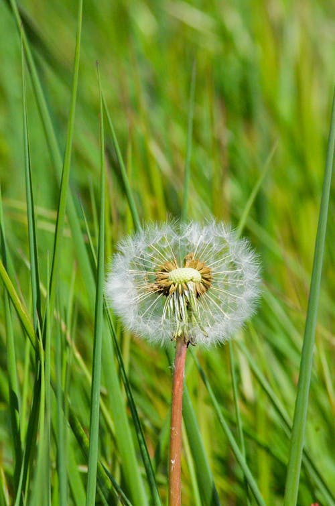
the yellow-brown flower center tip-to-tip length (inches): 0.6
